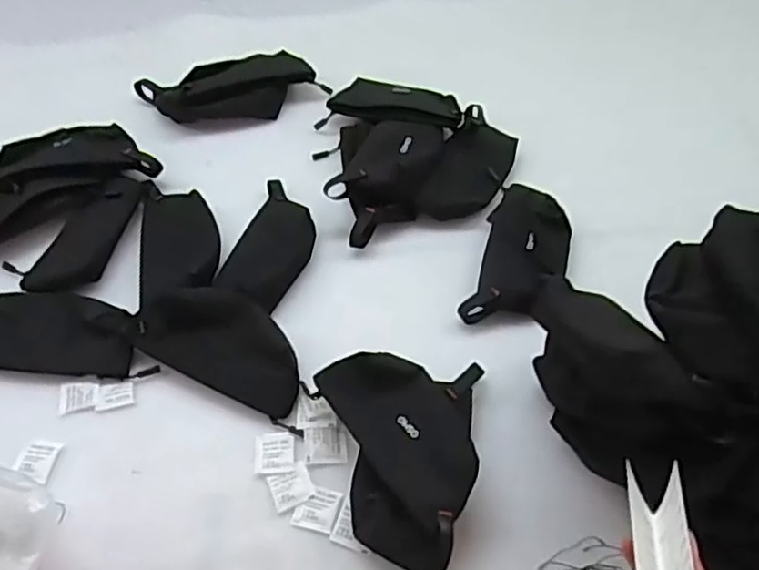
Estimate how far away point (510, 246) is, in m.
0.74
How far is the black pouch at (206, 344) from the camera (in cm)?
69.0
